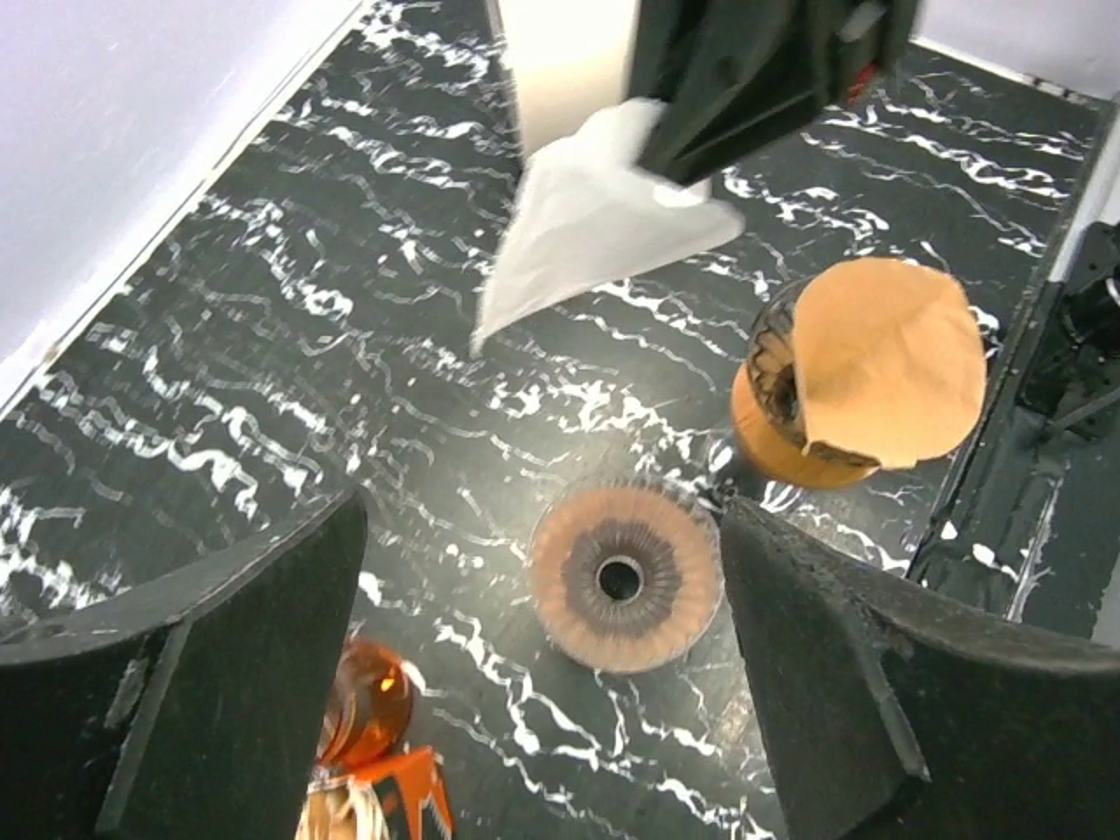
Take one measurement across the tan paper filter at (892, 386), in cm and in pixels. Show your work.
Physical span ≈ 10.4 cm
Edge pixels: (877, 258), (902, 468)
Apparent span = √((902 − 877)² + (468 − 258)²) = 211 px
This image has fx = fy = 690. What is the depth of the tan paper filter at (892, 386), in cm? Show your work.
Depth = focal length × physical span ÷ apparent span = 690 × 10.4 ÷ 211 = 34.0 cm
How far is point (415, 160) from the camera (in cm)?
65.7
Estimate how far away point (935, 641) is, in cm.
7.2
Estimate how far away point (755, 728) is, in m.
0.480
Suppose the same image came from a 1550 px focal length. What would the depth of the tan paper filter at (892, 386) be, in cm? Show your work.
Depth = focal length × physical span ÷ apparent span = 1550 × 10.4 ÷ 211 = 76.4 cm
